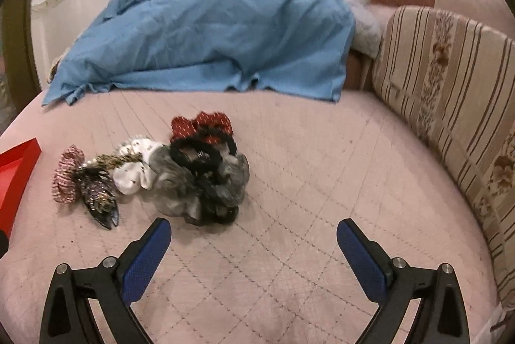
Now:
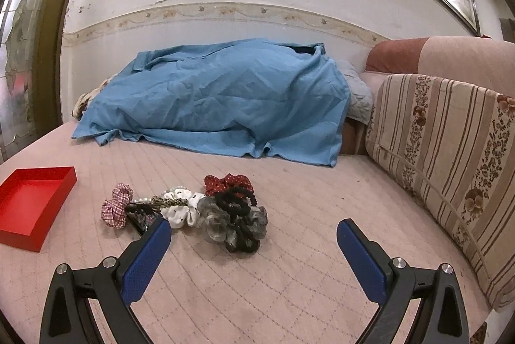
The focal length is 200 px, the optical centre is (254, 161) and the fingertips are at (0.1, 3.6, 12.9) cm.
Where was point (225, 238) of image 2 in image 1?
[184, 208]
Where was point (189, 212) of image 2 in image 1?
[142, 171]
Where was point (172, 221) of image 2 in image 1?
[123, 186]
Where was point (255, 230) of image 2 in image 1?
[225, 195]
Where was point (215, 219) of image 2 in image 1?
[169, 181]
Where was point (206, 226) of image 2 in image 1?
[159, 191]
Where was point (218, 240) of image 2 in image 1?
[177, 210]
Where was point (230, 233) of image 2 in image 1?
[191, 200]
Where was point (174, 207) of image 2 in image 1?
[125, 166]
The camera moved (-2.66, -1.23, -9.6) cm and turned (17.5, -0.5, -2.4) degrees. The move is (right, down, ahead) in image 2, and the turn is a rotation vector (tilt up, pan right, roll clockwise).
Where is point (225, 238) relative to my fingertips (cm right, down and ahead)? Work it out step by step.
Match in image 1: (184, 208)
Lens distortion: small
Corrected for the turn = (184, 208) rotated by (-17.5, 0.5, 2.4) degrees = (174, 276)
Parallax in x = 174 - 225 = -51 px
Pixels from centre = 174 - 254 = -80 px
Depth = (focal length * move right - pixels from centre * move ahead) / parallax = (200 * (-2.66) - (-80) * (-9.6)) / (-51) = (-532 - 768) / (-51) = -1300 / (-51) = 25.5 cm
Right of the camera ≈ -3.9 cm
Down from the camera ≈ 10.4 cm
From the fingertips = (right, down, depth) - fingertips = (-3.9, 10.4, 25.5) - (0.1, 3.6, 12.9) = (-4.0, 6.8, 12.6) cm
Between the fingers? no
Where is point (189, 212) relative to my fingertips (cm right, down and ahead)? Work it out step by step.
Match in image 1: (142, 171)
Lens distortion: too large to triangulate
Depth by eye ≈ 28.1 cm
Right of the camera ≈ -9.7 cm
Down from the camera ≈ 7.7 cm
From the fingertips = (right, down, depth) - fingertips = (-9.7, 7.7, 28.1) - (0.1, 3.6, 12.9) = (-9.8, 4.1, 15.2) cm
Between the fingers? no
